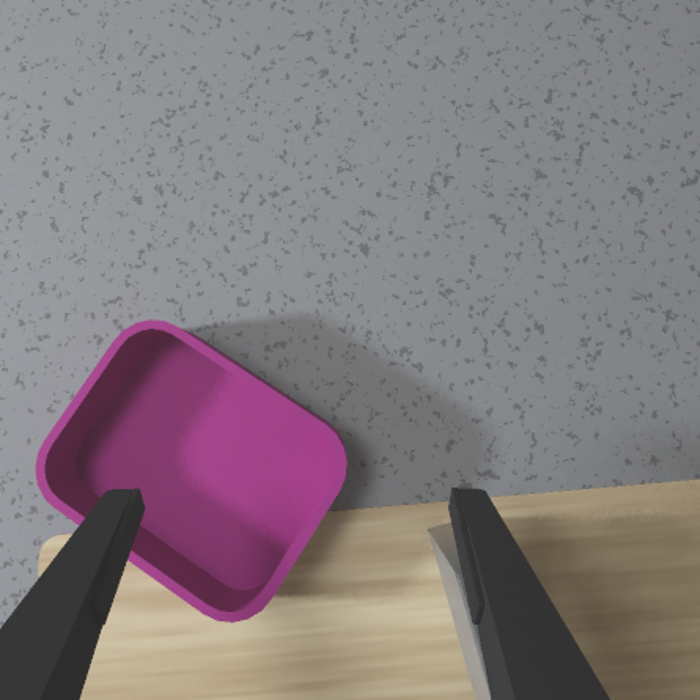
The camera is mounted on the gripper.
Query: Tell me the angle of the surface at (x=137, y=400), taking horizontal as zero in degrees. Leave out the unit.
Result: 0
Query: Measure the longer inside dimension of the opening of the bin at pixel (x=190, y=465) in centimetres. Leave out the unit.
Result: 8.9
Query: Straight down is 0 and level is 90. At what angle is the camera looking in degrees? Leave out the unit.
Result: 6
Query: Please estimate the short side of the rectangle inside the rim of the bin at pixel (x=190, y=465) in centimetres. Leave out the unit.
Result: 6.8
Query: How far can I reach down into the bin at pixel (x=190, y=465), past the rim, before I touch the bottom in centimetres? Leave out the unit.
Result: 2.2
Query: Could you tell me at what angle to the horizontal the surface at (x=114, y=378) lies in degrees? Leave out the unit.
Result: 89
